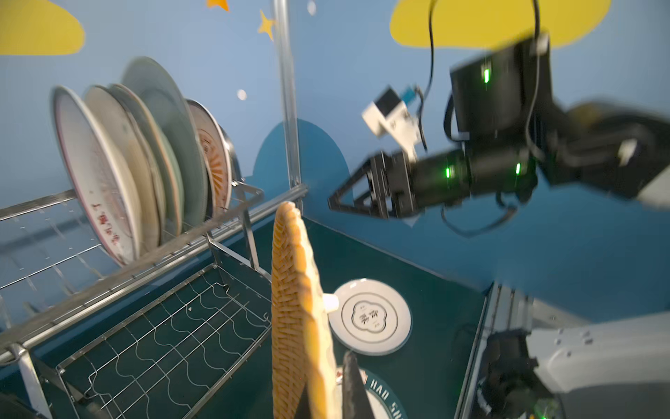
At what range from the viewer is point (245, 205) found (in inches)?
12.06

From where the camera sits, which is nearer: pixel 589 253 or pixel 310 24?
pixel 589 253

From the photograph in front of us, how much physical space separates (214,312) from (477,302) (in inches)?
25.55

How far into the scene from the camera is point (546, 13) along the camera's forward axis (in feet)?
1.314

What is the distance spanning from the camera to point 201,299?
58.8 cm

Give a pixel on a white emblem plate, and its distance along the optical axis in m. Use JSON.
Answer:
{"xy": [370, 318], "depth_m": 0.549}

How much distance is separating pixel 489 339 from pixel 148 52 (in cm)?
81.5

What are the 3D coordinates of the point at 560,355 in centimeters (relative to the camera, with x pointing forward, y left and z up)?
(31.4, -31.0, -15.5)

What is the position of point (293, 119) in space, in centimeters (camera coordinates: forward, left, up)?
(79.5, 12.5, 35.1)

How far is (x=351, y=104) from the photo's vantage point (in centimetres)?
66.3

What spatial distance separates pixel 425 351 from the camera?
49.2 cm

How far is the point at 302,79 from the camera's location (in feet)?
2.352

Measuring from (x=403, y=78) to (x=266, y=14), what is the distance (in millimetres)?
422

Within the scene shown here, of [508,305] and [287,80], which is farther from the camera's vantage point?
[287,80]

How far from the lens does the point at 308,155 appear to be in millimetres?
835

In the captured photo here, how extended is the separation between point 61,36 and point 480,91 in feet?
2.028

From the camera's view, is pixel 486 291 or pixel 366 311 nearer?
pixel 366 311

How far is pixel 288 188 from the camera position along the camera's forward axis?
929 millimetres

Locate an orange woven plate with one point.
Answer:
(293,308)
